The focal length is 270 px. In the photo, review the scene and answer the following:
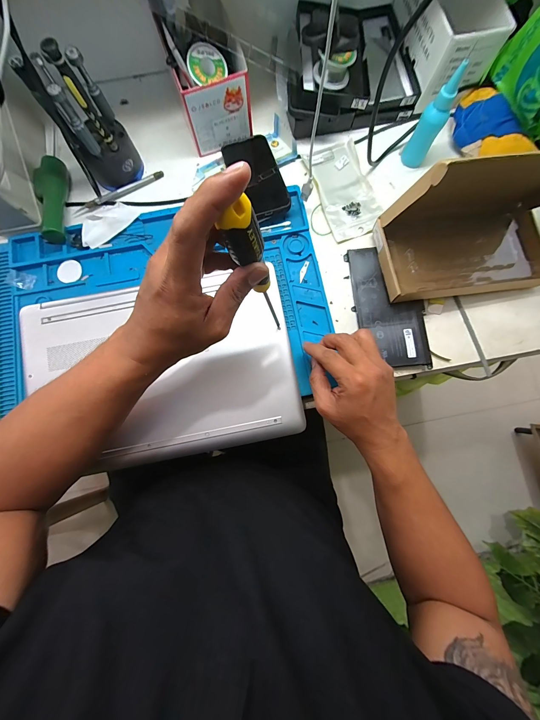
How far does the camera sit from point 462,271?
1.245 ft

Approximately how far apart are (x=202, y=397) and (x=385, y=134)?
0.517 m

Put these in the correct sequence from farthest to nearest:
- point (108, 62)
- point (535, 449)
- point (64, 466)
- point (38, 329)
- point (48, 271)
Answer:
point (535, 449) → point (108, 62) → point (48, 271) → point (38, 329) → point (64, 466)

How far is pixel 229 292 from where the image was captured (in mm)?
222

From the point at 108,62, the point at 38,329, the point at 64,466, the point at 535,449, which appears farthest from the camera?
the point at 535,449

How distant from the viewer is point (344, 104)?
1.311ft

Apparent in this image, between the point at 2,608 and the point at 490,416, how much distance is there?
140.0cm

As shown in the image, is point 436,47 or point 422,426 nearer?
point 436,47

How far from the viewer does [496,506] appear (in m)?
1.005

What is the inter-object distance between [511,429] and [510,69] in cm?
115.2

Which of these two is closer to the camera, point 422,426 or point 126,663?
point 126,663

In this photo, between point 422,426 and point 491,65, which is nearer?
point 491,65

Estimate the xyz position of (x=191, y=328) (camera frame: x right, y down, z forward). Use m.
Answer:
(-0.062, -0.025, 0.213)

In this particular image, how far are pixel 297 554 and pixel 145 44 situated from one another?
2.520ft

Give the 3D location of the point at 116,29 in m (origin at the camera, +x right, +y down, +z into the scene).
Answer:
(-0.241, -0.520, 0.422)

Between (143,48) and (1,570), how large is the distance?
73.1 centimetres

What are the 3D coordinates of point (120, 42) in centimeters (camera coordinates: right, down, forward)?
(-24.3, -51.8, 43.8)

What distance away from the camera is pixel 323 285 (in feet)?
1.305

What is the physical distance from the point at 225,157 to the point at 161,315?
0.377m

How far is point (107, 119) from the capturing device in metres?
0.381

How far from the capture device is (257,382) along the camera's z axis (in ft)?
1.174

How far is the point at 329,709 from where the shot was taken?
0.507 feet

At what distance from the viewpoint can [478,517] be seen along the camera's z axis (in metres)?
1.014
